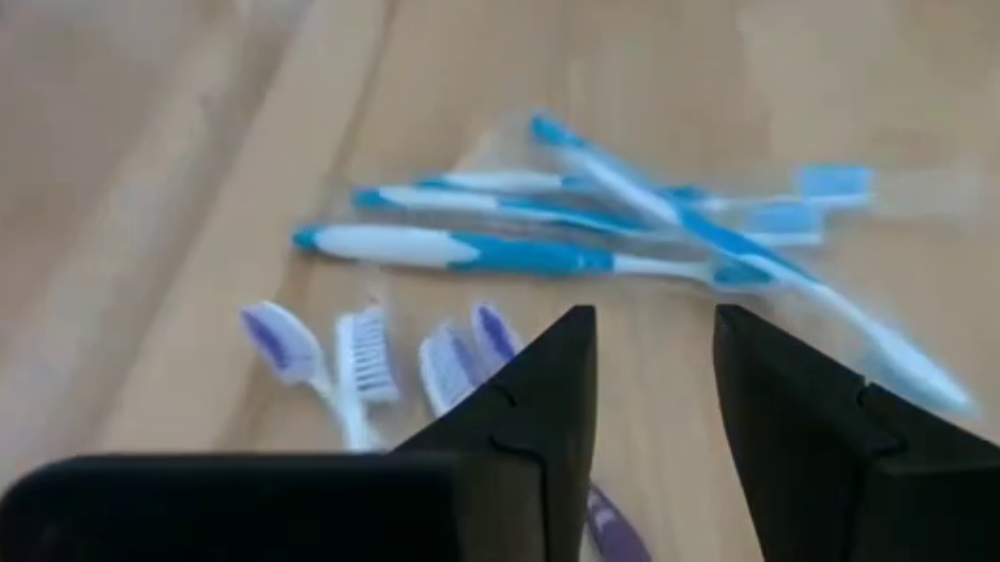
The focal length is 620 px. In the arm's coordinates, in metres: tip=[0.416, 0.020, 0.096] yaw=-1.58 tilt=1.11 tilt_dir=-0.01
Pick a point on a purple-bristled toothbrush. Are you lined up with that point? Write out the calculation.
Purple-bristled toothbrush: pixel (611, 534)
Spot straight below the gripper: (626, 507)
Error right in the image ~ -0.005 m
Error up in the image ~ -0.009 m
Image right, in the arm's axes = (cos(yaw), sin(yaw)) = (cos(-1.58), sin(-1.58)) = (-0.009, -1.000)
Image up, in the arm's axes = (-sin(yaw), cos(yaw)) = (1.000, -0.009)
Move = error right * image right + error up * image up = -0.005 * (-0.009, -1.000) + (-0.009) * (1.000, -0.009) = (-0.009, 0.005) m
Goal = tip + move = (0.416, 0.020) + (-0.009, 0.005) = (0.407, 0.025) m
Length of the move = sqrt((-0.009)**2 + 0.005**2) = 0.010 m
Lined up (within 0.02 m)? 0.010 < 0.02, so yes
